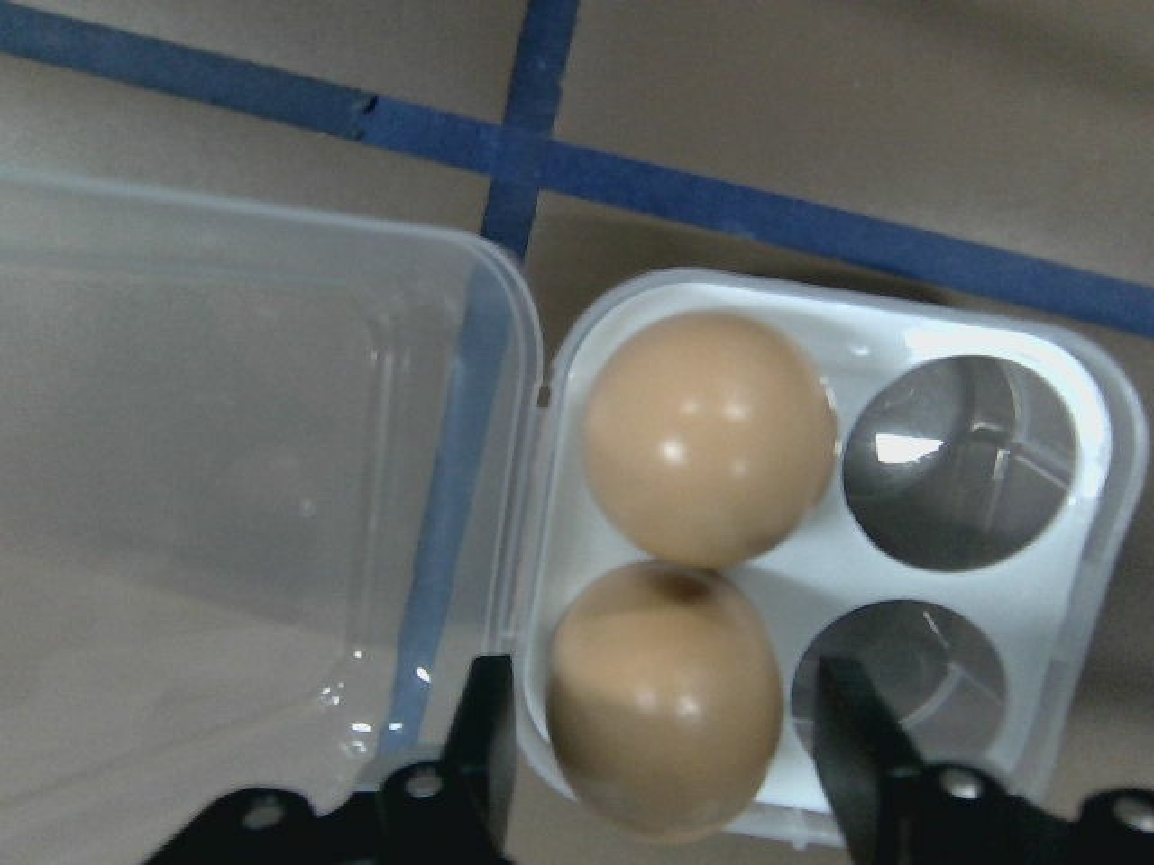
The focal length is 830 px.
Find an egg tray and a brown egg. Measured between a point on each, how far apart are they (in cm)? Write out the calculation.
Egg tray: pixel (951, 557), depth ~ 15.7 cm
Brown egg: pixel (662, 703), depth ~ 12.8 cm
Difference across the image ~ 6.0 cm
Depth difference = 15.7 - 12.8 = 2.9 cm
Total distance = sqrt(difference across the image**2 + depth difference**2) = sqrt(6.0**2 + 2.9**2) = 6.7 cm
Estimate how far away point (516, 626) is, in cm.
15.2
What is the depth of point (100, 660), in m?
0.186
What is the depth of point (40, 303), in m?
0.171
